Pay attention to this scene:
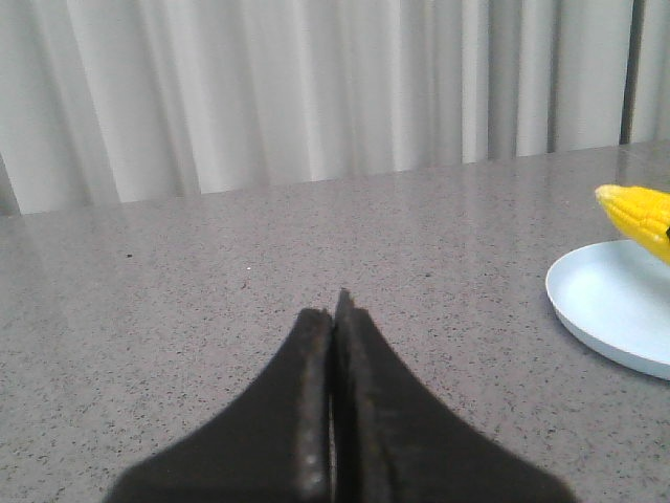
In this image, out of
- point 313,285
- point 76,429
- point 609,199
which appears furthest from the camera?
point 313,285

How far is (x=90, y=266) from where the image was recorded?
597 mm

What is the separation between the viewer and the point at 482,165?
0.791m

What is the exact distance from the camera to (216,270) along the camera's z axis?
1.811 feet

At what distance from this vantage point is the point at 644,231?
15.23 inches

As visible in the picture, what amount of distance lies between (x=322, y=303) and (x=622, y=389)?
0.786 ft

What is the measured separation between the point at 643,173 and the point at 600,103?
0.515 feet

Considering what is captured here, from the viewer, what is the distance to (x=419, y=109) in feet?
2.577

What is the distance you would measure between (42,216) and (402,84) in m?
0.577

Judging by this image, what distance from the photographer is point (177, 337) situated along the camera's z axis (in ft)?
1.448

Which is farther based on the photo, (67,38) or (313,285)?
(67,38)

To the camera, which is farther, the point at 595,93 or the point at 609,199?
the point at 595,93

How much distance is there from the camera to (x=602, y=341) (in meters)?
0.344

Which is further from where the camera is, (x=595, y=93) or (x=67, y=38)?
(x=595, y=93)

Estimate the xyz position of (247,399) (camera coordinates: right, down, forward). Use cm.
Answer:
(-1.4, 2.6, 7.9)

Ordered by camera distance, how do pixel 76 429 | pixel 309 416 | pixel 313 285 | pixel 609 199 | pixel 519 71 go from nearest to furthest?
pixel 309 416 → pixel 76 429 → pixel 609 199 → pixel 313 285 → pixel 519 71

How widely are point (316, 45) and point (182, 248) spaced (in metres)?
0.346

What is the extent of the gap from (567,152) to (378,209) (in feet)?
1.121

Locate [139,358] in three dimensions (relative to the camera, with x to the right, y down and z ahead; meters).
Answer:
(-0.159, 0.106, 0.419)

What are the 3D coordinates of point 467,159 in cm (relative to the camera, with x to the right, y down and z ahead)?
(20.8, -10.8, 81.2)

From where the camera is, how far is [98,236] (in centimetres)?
68.5

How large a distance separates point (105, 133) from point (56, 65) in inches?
4.65

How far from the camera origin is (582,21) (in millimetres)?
751
